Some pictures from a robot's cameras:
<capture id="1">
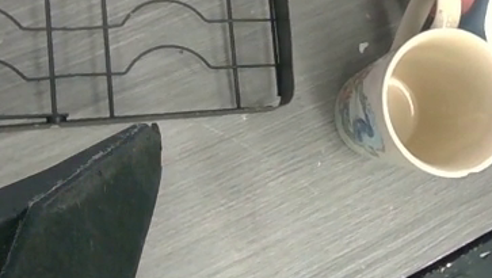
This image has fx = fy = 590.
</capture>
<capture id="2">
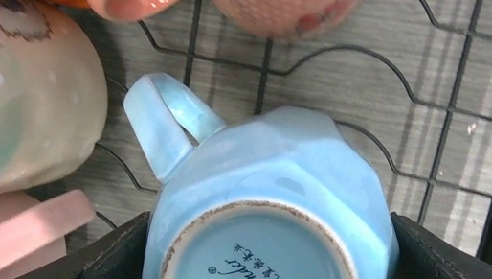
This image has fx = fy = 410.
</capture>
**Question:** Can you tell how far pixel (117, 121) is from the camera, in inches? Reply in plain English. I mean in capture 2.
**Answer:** The range from the camera to pixel (117, 121) is 8.8 inches.

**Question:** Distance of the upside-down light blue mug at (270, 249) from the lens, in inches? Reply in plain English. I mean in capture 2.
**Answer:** The estimated depth of the upside-down light blue mug at (270, 249) from the camera is 3.8 inches.

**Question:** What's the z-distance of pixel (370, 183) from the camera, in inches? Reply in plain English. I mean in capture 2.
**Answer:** The range from the camera to pixel (370, 183) is 4.6 inches.

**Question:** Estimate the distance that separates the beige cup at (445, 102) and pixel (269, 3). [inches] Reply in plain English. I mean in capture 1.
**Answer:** The direct distance between the beige cup at (445, 102) and pixel (269, 3) works out to 6.3 inches.

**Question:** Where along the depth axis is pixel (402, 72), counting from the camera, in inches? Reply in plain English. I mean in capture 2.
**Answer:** Along the camera's viewing axis, pixel (402, 72) is 8.4 inches out.

